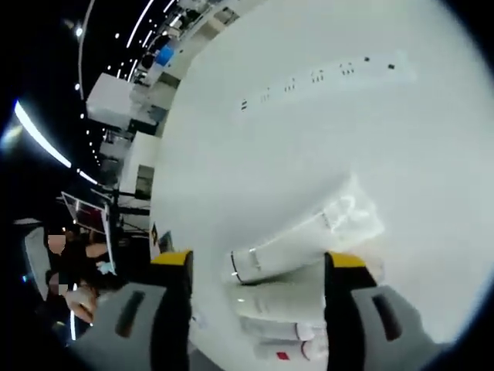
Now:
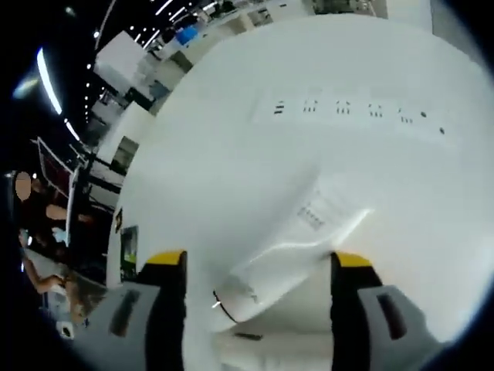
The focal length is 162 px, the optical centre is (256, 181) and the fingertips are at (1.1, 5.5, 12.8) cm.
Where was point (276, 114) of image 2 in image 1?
[259, 105]
